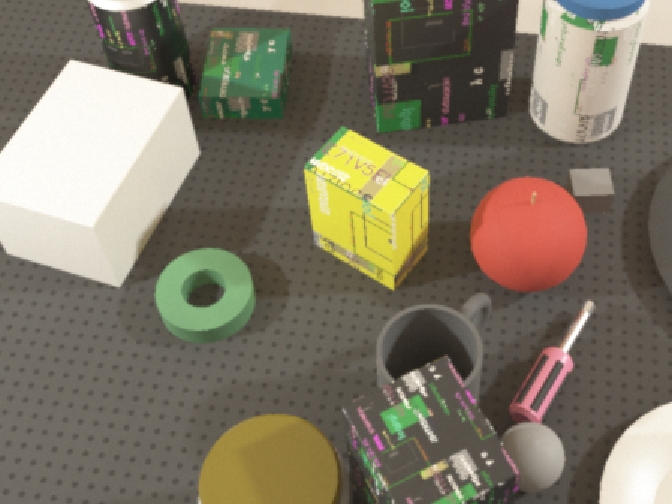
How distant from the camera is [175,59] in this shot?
2.642 ft

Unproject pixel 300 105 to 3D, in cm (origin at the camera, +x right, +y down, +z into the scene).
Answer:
(-3.0, -12.3, 84.0)

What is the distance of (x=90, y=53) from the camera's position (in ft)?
2.920

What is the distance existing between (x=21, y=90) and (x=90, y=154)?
18.9 centimetres

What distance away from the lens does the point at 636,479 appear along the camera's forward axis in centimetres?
62.8

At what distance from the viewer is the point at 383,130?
0.814 metres

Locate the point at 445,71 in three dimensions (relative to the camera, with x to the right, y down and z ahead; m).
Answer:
(0.084, -0.140, 0.764)

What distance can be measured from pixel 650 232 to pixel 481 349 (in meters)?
0.202

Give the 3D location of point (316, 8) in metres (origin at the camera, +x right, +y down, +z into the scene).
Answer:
(-0.038, -0.471, 1.918)

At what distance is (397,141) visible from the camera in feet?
2.662

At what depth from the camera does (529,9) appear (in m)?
1.882

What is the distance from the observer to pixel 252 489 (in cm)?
54.5

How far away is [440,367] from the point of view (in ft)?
1.763

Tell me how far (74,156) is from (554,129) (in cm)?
36.8

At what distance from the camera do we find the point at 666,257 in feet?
2.348
